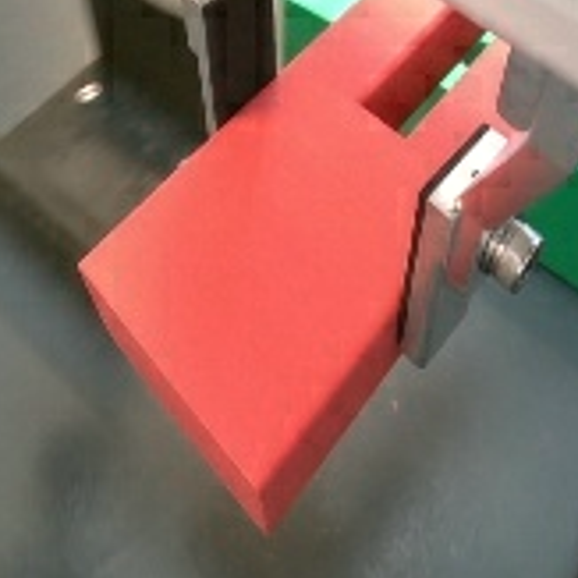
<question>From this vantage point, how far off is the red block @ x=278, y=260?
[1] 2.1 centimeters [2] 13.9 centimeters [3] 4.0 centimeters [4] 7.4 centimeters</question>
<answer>2</answer>
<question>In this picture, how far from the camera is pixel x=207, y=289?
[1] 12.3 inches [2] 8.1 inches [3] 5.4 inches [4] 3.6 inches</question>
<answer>3</answer>
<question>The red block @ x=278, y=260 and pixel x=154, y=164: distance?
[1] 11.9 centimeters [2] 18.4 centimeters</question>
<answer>2</answer>
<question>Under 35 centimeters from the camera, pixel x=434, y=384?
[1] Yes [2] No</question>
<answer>1</answer>
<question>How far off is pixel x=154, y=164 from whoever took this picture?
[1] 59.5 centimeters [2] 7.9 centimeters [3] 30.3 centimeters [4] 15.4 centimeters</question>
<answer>3</answer>
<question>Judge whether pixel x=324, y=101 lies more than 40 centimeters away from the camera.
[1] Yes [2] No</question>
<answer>2</answer>
